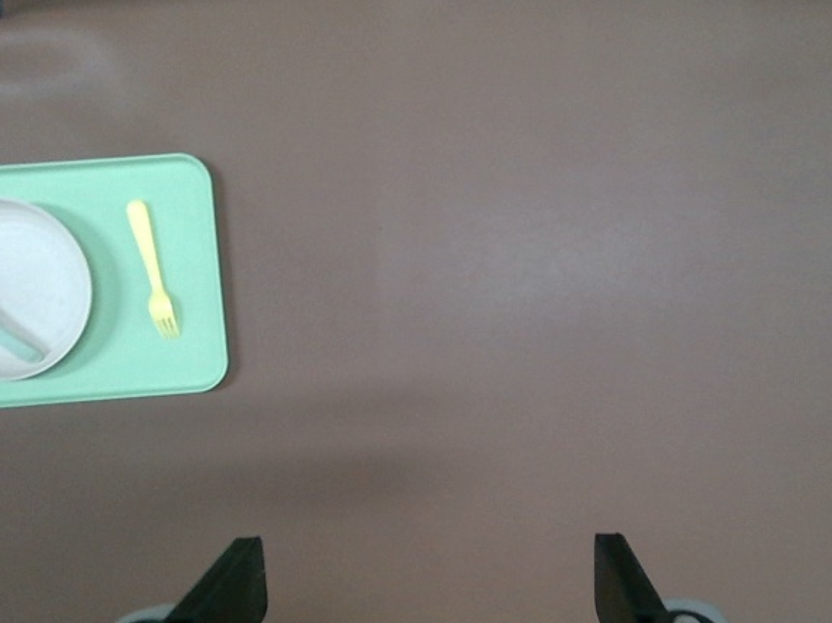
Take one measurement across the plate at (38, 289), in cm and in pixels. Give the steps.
Real size ≈ 17.4 cm
Edges: (46, 212), (46, 370)
Size in the image = 370 - 212 = 158 px
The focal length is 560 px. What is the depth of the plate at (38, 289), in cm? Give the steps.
Depth = focal length * real size / size in the image = 560 * 17.4 / 158 = 61.7 cm
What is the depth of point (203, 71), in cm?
62.0
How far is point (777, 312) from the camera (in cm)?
64.1
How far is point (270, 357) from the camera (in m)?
0.634
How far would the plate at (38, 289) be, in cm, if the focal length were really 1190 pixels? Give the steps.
Depth = focal length * real size / size in the image = 1190 * 17.4 / 158 = 131.1 cm
